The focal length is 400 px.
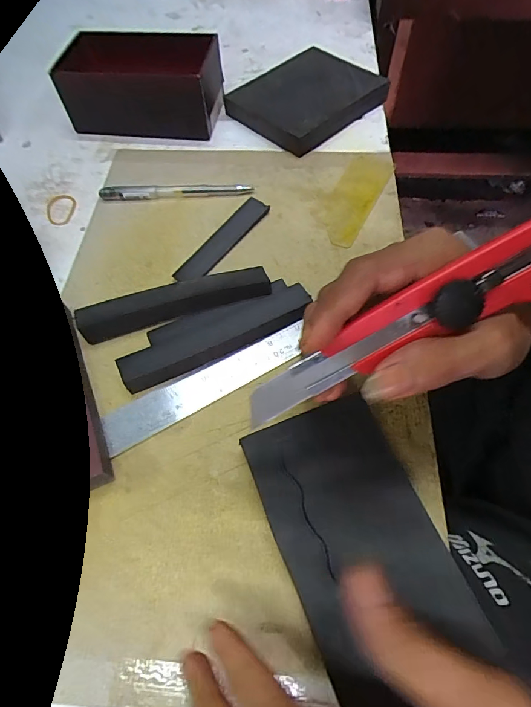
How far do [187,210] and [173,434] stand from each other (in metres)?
0.220

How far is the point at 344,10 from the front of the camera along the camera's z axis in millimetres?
597

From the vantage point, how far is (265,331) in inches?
11.39

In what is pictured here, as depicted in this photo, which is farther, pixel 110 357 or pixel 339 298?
pixel 110 357

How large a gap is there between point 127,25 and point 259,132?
17.76 inches

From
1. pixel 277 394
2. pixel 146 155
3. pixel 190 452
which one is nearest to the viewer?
pixel 277 394

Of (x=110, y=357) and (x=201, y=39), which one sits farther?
(x=201, y=39)

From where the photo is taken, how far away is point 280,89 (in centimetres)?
45.3

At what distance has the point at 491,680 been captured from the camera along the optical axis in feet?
0.429

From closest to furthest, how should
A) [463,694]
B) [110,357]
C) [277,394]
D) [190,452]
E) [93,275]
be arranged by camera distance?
1. [463,694]
2. [277,394]
3. [190,452]
4. [110,357]
5. [93,275]

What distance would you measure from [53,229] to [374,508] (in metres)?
0.362

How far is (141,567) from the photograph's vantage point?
0.225 metres

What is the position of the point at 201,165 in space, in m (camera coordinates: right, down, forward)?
(-0.067, -0.194, 0.411)

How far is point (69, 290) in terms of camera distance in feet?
1.077

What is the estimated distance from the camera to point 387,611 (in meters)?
0.145

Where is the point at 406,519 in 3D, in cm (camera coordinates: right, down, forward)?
(7.5, 8.8, 21.1)

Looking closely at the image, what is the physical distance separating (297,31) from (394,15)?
133 mm

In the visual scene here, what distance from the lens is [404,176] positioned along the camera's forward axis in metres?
1.032

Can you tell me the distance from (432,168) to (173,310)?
988mm

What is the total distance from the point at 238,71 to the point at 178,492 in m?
0.526

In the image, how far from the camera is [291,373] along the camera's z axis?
18.5 cm

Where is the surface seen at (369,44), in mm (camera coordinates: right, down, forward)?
(138, -410, 527)

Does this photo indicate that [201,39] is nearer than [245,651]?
No
